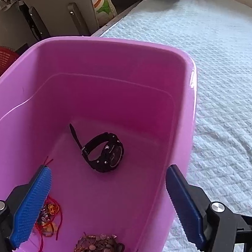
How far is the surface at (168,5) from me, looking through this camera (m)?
Looks like 0.70 m.
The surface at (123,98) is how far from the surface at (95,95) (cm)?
Roughly 5 cm in a straight line.
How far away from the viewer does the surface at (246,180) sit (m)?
The depth is 0.29 m.
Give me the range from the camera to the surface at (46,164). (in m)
Estimated at 0.34 m.
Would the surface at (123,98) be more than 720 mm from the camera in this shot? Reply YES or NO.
NO
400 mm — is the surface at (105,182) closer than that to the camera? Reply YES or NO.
YES
